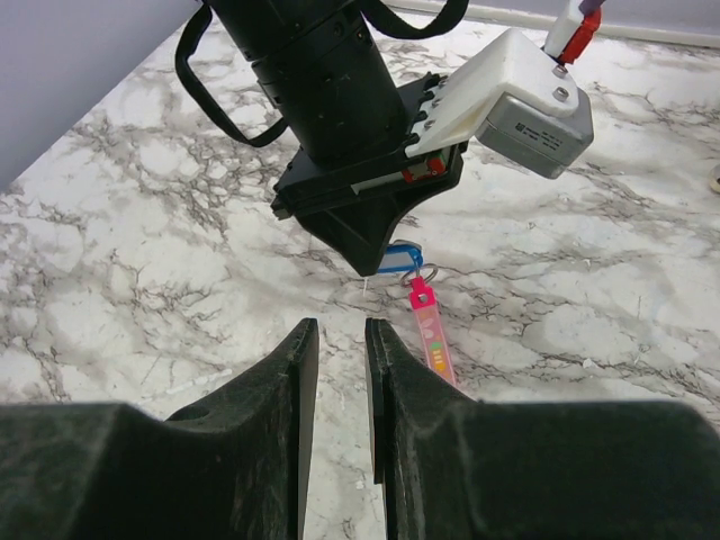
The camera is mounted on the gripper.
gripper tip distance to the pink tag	19.3 centimetres
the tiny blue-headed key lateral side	right
